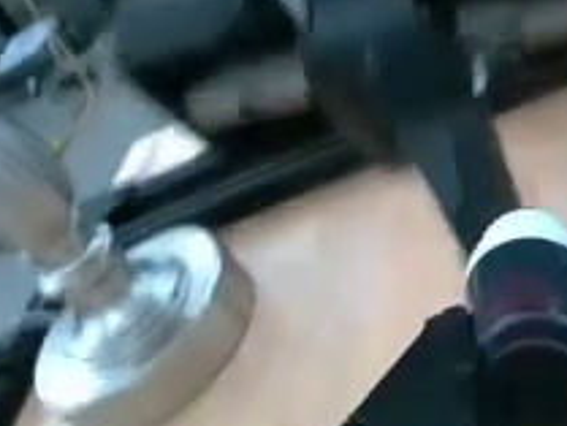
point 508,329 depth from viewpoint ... 92 mm
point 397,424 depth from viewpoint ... 74 mm
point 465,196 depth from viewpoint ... 155 mm
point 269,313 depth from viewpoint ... 491 mm
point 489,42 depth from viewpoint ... 175 mm
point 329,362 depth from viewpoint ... 434 mm
